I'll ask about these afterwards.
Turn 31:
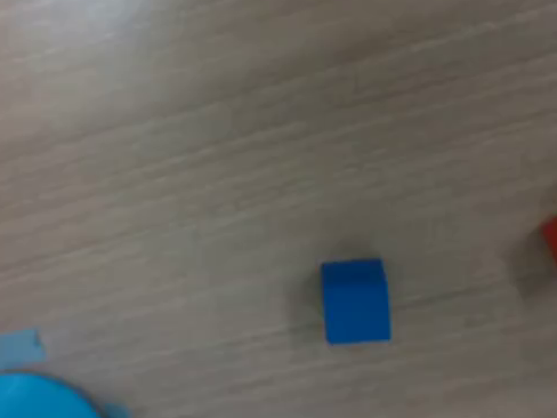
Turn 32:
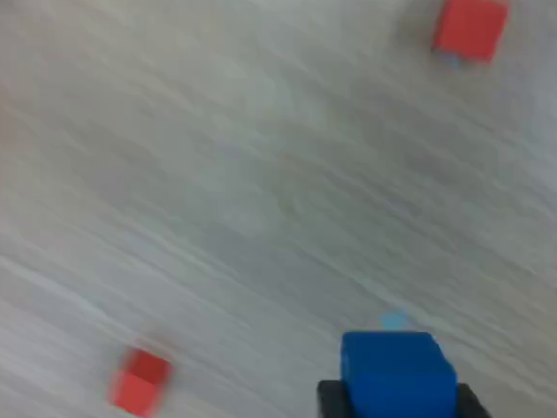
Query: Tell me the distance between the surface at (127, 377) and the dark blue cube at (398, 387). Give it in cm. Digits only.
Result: 23.4
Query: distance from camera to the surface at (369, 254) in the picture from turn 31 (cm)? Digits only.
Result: 29.7
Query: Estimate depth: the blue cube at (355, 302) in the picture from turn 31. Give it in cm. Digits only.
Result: 27.3
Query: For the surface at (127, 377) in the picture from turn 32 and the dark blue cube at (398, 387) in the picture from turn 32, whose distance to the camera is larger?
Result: surface at (127, 377) in the picture from turn 32
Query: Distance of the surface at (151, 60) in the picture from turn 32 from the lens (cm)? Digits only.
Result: 30.4
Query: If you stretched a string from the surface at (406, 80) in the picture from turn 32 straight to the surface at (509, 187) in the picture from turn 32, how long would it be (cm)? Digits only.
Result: 7.7
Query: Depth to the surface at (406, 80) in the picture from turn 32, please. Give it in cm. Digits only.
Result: 29.3
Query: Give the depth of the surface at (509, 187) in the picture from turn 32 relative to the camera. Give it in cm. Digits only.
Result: 30.4
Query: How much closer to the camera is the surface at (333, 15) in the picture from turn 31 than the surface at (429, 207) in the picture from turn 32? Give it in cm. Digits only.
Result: 4.1
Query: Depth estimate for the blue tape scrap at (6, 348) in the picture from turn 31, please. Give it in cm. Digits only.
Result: 31.2
